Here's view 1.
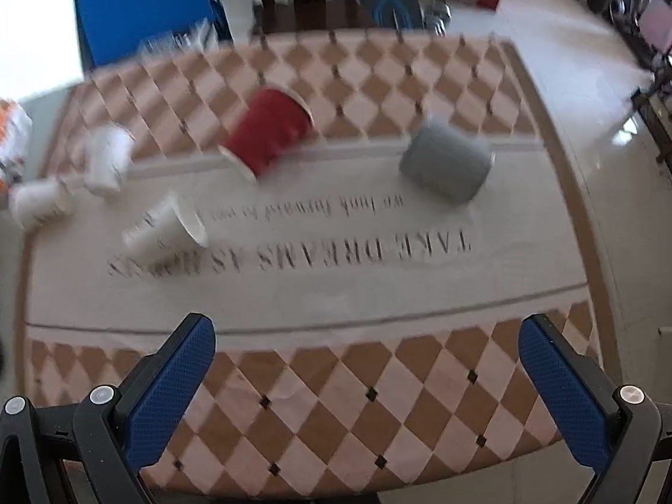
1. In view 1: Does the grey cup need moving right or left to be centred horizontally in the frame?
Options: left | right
left
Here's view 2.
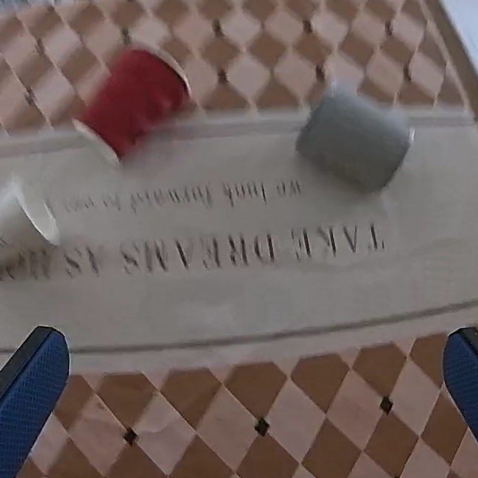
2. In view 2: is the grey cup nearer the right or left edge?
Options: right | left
right
